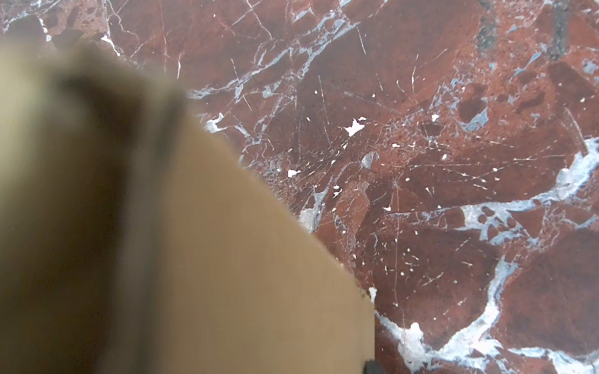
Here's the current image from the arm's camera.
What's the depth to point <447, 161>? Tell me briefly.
Approximately 190 mm.

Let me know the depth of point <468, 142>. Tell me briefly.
About 188 mm from the camera.

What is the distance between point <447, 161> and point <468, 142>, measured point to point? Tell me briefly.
They're about 16 mm apart.

